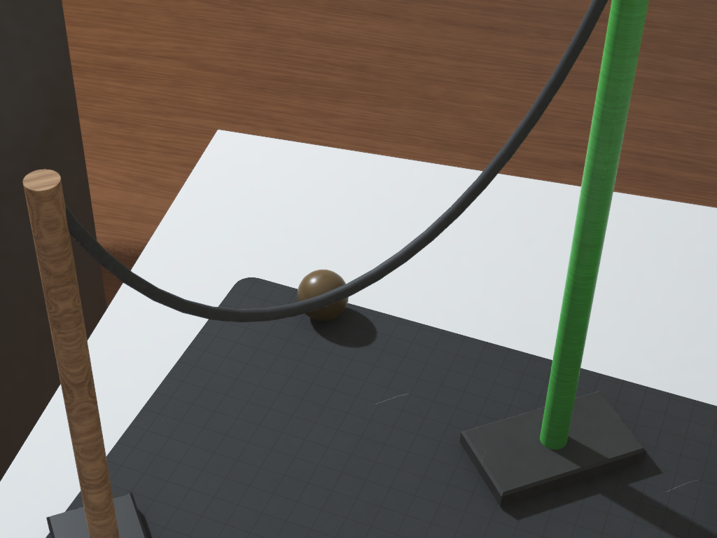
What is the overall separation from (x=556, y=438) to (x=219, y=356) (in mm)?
279

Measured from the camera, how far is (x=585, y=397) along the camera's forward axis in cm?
94.9

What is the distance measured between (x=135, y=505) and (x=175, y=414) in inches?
4.04

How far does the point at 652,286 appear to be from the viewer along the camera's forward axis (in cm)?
107.7

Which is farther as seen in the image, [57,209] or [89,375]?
[89,375]

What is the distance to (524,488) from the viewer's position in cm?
88.0

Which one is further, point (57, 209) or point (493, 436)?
point (493, 436)

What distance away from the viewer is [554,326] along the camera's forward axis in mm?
1035

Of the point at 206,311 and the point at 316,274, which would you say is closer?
the point at 206,311

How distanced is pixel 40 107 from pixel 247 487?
50.7cm

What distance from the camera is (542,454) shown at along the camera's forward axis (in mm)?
903

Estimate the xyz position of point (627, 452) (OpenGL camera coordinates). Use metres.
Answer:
(0.197, -0.135, -0.906)

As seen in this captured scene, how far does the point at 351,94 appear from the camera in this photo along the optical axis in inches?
99.14

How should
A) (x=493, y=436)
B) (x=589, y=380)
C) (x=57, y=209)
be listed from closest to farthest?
(x=57, y=209) < (x=493, y=436) < (x=589, y=380)

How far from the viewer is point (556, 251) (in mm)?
1112

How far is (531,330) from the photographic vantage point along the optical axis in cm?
103.0

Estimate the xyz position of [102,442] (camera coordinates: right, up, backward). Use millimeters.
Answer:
(-151, -102, -731)

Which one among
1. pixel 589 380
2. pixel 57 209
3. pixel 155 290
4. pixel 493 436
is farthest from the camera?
pixel 589 380

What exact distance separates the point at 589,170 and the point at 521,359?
11.11 inches

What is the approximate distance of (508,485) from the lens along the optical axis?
34.62 inches

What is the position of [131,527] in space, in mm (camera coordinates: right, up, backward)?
(-155, -177, -844)

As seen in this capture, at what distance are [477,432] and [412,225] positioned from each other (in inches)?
10.81

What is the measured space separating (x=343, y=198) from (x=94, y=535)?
1.579ft
